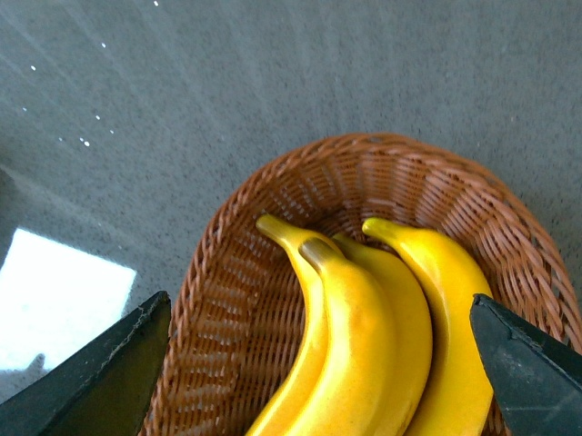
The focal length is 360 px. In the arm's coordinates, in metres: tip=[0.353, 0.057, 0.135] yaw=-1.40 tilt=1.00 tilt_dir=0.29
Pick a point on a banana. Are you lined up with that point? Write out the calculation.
Banana: at (456, 401)
Where the gripper would land, going straight down: (341, 353)
Gap right in the image ≈ 0.063 m
Gap up in the image ≈ -0.024 m
Image right, in the arm's axes = (cos(yaw), sin(yaw)) = (cos(-1.40), sin(-1.40)) = (0.170, -0.985)
Image up, in the arm's axes = (-sin(yaw), cos(yaw)) = (0.985, 0.170)
Move = gap right × image right + gap up × image up = 0.063 × (0.170, -0.985) + (-0.024) × (0.985, 0.170) = (-0.013, -0.066) m
New position = tip + move = (0.353, 0.057) + (-0.013, -0.066) = (0.340, -0.009) m
Length of the move = √((-0.013)² + (-0.066)²) = 0.067 m
Lined up (within 0.02 m)? 0.067 ≥ 0.02, so no
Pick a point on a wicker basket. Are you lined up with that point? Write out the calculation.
Wicker basket: at (237, 315)
Where the gripper would land, going straight down: (341, 353)
Gap right in the image ≈ -0.082 m
Gap up in the image ≈ 0.035 m
Image right, in the arm's axes = (cos(yaw), sin(yaw)) = (cos(-1.40), sin(-1.40)) = (0.170, -0.985)
Image up, in the arm's axes = (-sin(yaw), cos(yaw)) = (0.985, 0.170)
Move = gap right × image right + gap up × image up = -0.082 × (0.170, -0.985) + 0.035 × (0.985, 0.170) = (0.021, 0.087) m
New position = tip + move = (0.353, 0.057) + (0.021, 0.087) = (0.374, 0.144) m
Length of the move = √(0.021² + 0.087²) = 0.089 m
Lined up (within 0.02 m)? 0.089 ≥ 0.02, so no
